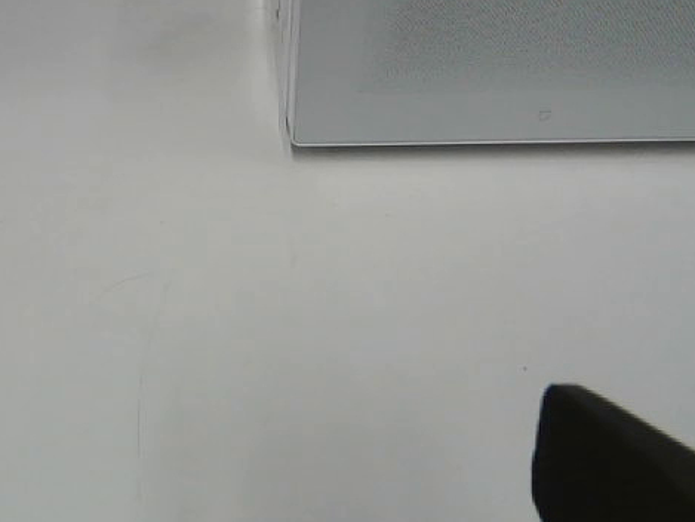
[request] Would a 20 centimetres advance of the TCP along its approach vector fall short of the white microwave located at x=405, y=52?
A. No
B. Yes
[reply] B
[request] The white microwave located at x=405, y=52 — left of the gripper or not?
A. No
B. Yes
[reply] A
